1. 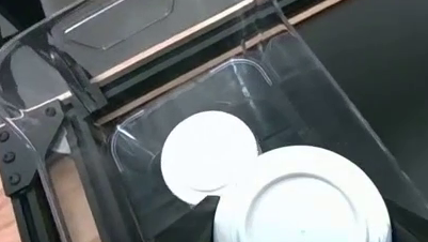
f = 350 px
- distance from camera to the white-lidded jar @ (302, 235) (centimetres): 7.9
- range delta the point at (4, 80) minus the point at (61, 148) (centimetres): -5.9
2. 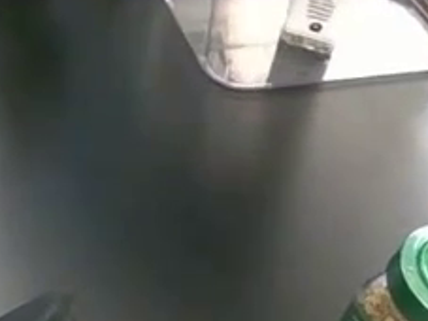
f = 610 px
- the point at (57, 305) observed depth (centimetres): 9.7
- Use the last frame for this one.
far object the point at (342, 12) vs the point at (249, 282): point at (342, 12)
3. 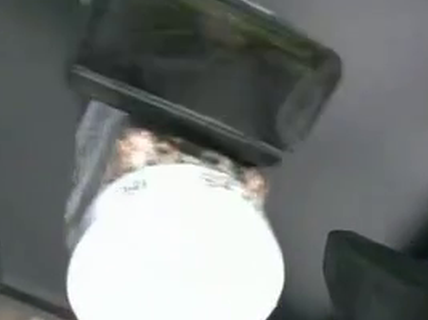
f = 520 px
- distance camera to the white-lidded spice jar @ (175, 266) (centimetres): 12.5
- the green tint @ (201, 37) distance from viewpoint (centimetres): 12.1
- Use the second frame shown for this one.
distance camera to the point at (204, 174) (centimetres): 37.1
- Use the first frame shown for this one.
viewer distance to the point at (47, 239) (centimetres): 26.9
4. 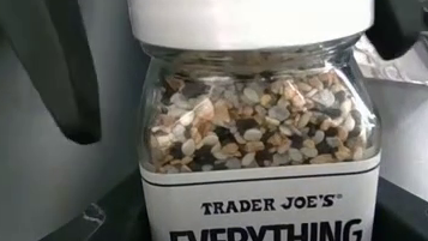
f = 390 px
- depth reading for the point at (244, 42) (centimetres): 6.0
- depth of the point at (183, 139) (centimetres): 6.8
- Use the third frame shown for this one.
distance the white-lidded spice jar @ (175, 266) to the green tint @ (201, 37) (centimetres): 5.4
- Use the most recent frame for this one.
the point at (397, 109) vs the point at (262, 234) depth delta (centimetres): 35.7
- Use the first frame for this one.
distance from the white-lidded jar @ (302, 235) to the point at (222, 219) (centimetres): 2.0
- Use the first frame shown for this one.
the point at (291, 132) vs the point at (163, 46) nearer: point at (291, 132)
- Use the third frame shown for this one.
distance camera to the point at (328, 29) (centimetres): 20.8
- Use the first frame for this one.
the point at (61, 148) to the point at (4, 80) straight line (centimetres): 7.5
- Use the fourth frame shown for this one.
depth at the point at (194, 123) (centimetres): 6.8
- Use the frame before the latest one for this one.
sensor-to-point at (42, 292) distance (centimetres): 25.2
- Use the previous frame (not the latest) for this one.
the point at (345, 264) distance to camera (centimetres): 10.4
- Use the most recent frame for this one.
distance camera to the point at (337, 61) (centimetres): 6.8
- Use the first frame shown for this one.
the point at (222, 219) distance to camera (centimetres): 8.6
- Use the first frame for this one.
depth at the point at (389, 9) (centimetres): 28.5
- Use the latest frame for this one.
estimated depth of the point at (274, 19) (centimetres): 5.9
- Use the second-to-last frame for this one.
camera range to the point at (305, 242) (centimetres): 25.5
